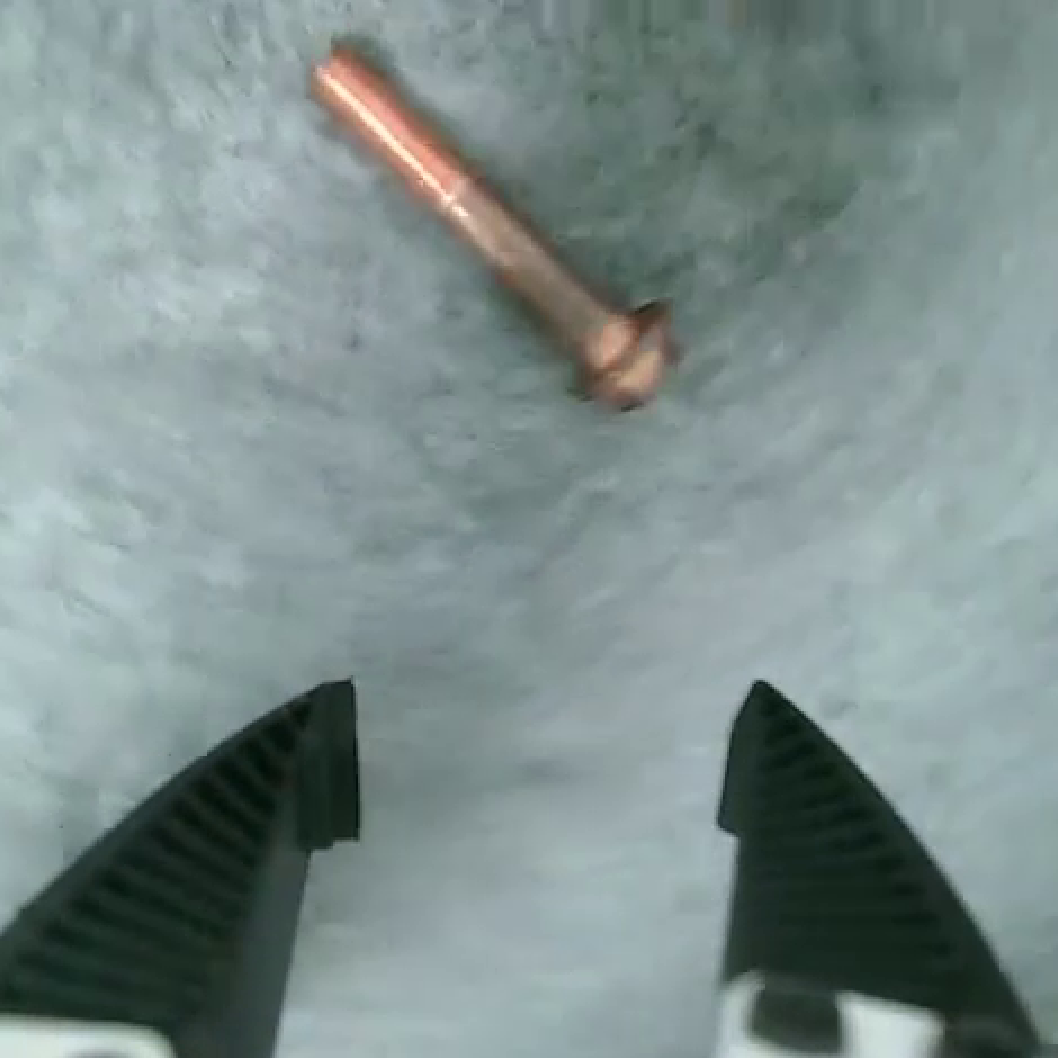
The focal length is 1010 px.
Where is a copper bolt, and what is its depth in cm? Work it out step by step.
Pixel: (489, 228)
Opposite edges: (341, 42), (660, 385)
Apparent span = sqrt((660 - 341)^2 + (385 - 42)^2) = 468 px
True span: about 7.6 cm
Depth = focal length * true span / apparent span = 1010 * 7.6 / 468 = 16.4 cm
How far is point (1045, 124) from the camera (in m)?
0.17
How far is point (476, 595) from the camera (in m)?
0.20
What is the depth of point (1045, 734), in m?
0.22
